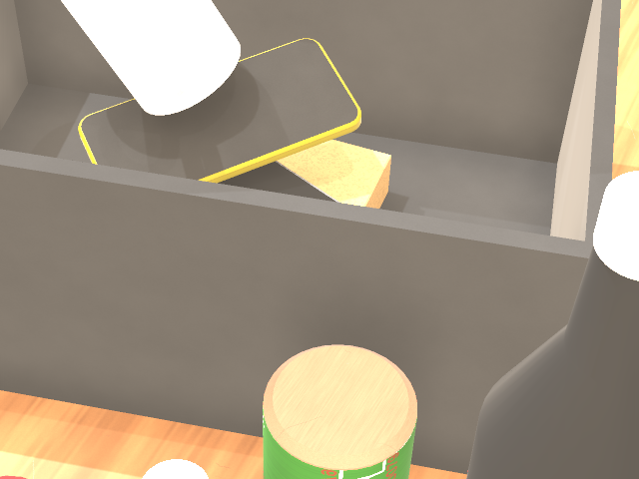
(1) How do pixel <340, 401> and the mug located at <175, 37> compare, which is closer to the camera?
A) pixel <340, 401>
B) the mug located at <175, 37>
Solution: A) pixel <340, 401>
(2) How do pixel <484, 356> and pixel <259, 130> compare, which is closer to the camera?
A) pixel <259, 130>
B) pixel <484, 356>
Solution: B) pixel <484, 356>
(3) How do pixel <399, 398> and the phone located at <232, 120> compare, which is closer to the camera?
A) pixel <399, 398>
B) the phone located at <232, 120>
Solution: A) pixel <399, 398>
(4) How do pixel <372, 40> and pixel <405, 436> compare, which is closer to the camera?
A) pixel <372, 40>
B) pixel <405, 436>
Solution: B) pixel <405, 436>
